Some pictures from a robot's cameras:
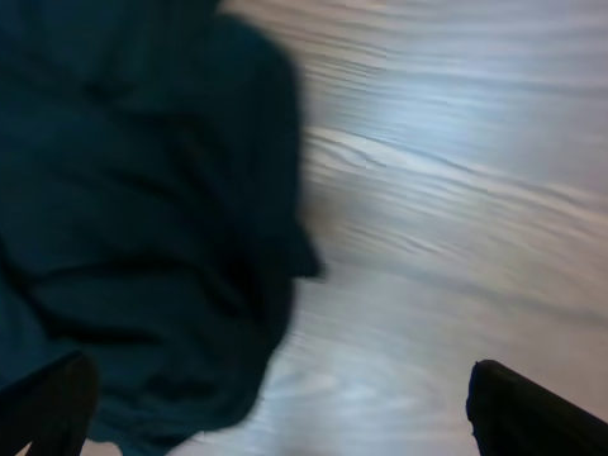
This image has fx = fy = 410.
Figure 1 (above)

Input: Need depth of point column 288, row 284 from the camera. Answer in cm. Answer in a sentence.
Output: Along the camera's viewing axis, point column 288, row 284 is 26.9 cm out.
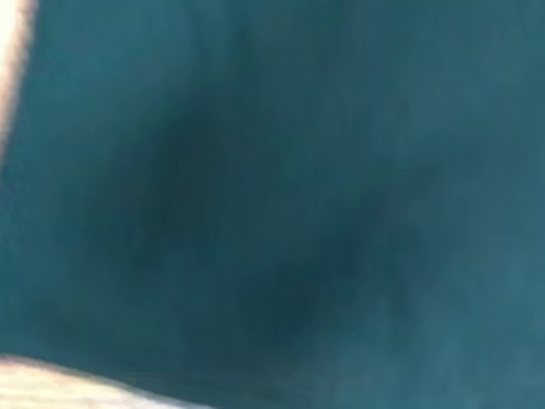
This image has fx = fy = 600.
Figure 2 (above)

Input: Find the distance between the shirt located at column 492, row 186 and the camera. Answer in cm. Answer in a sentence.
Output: The shirt located at column 492, row 186 lies at roughly 26.8 cm from the camera.
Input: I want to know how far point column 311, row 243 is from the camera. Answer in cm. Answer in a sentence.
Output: The estimated depth of point column 311, row 243 from the camera is 28.7 cm.
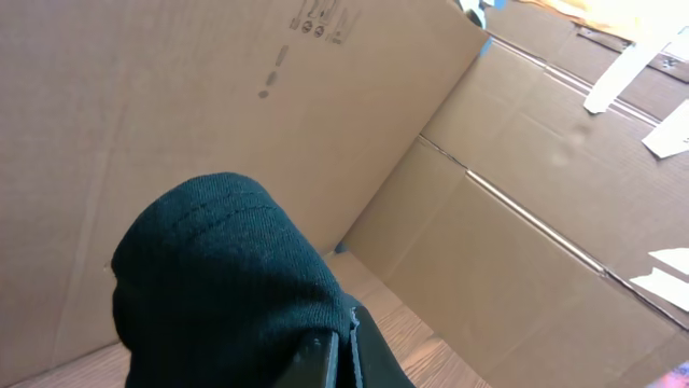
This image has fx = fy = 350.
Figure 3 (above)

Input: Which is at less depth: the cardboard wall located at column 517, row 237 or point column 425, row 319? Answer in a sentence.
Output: Comparing the cardboard wall located at column 517, row 237 and point column 425, row 319, the smaller distance from the camera belongs to the cardboard wall located at column 517, row 237.
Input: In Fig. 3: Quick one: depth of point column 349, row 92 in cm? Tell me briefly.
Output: Point column 349, row 92 is at a depth of 61.7 cm.
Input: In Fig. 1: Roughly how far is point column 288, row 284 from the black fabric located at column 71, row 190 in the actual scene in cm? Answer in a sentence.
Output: The real-world distance between point column 288, row 284 and the black fabric located at column 71, row 190 is approximately 14.8 cm.
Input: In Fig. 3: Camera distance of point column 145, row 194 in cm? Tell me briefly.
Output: The depth at point column 145, row 194 is 45.3 cm.
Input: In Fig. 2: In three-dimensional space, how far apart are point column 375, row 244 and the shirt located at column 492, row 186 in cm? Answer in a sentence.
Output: Measured point to point, point column 375, row 244 and the shirt located at column 492, row 186 are 6.2 cm apart.
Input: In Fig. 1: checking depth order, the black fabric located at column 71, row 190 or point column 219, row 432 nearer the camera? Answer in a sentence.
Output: From the camera's viewpoint, the closer of the black fabric located at column 71, row 190 and point column 219, row 432 is the black fabric located at column 71, row 190.
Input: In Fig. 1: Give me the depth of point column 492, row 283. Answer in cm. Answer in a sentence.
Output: The estimated depth of point column 492, row 283 from the camera is 26.7 cm.
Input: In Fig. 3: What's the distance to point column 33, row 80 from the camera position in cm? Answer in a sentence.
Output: Point column 33, row 80 appears at a camera distance of 28.9 cm.
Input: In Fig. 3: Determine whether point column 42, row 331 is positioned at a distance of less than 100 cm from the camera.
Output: Yes
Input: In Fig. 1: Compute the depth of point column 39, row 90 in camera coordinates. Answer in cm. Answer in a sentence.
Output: Measured from the camera, point column 39, row 90 is 23.0 cm away.
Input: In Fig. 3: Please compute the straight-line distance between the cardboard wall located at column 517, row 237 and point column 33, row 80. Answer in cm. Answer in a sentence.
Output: Going straight from the cardboard wall located at column 517, row 237 to point column 33, row 80 covers 96.3 cm.
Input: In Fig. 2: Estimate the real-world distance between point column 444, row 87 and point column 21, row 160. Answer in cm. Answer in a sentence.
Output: Point column 444, row 87 and point column 21, row 160 are 19.4 cm apart.
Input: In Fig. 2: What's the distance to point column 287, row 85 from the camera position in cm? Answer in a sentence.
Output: Along the camera's viewing axis, point column 287, row 85 is 27.1 cm out.
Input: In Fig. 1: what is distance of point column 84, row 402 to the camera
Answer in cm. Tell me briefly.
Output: The depth of point column 84, row 402 is 8.7 cm.
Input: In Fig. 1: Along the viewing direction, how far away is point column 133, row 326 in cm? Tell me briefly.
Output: Point column 133, row 326 sits 26.6 cm from the camera.
